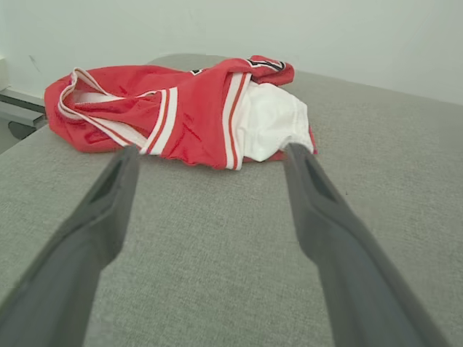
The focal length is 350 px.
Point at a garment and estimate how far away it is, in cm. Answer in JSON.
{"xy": [214, 117], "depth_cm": 30.0}
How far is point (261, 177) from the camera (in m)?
0.302
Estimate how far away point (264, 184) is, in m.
0.295
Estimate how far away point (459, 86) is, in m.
0.633
